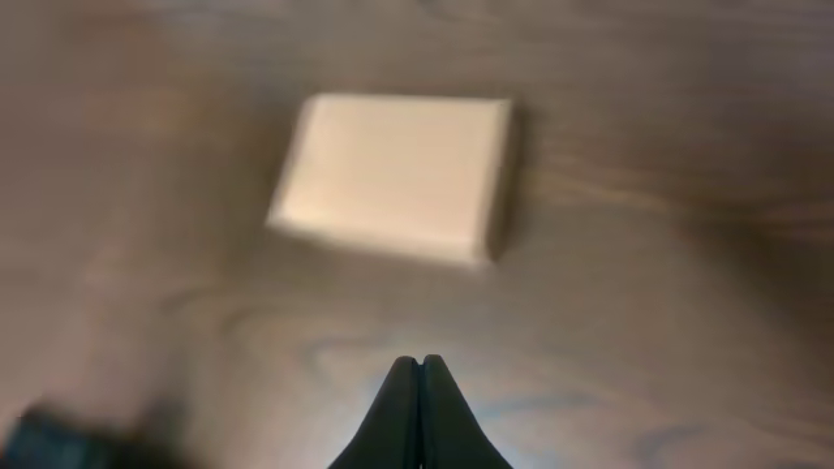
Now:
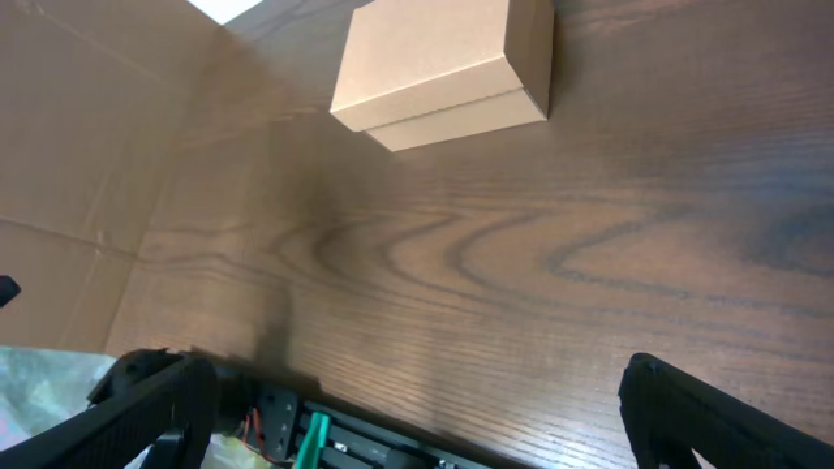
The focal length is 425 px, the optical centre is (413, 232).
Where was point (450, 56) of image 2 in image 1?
[423, 219]
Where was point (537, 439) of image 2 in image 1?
out of view
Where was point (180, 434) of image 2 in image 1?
on the gripper
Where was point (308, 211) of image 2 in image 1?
[220, 274]
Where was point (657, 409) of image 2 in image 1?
on the gripper
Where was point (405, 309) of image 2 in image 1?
[327, 421]
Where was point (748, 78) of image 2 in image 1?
[652, 296]
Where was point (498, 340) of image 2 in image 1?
out of view
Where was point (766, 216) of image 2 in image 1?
[645, 421]
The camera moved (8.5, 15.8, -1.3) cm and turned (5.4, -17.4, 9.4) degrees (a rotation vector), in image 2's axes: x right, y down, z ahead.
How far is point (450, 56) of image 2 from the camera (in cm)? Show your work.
Same point in image 1: (423, 219)
Lens distortion: small
Without the rotation = (423, 219) rotated by (-5.4, 17.4, -9.4) degrees = (558, 247)
Disparity in y = 247 - 56 = 191 px
Pixels from centre = 247 - 232 = 15 px
Depth = (focal length * move down - pixels from centre * move ahead) / disparity = (425 * 15.8 - 15 * (-1.3)) / 191 = (6715 - (-19.5)) / 191 = 6734.5 / 191 = 35.3 cm
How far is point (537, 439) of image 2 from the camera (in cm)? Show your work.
Same point in image 1: out of view, so can't triangulate
Estimated depth ~ 31.8 cm
